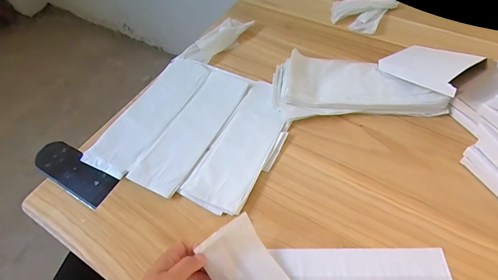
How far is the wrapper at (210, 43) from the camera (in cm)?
66.6
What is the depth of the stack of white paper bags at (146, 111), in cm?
56.0
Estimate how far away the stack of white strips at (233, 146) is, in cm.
50.2
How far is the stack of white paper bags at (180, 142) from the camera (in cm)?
53.4
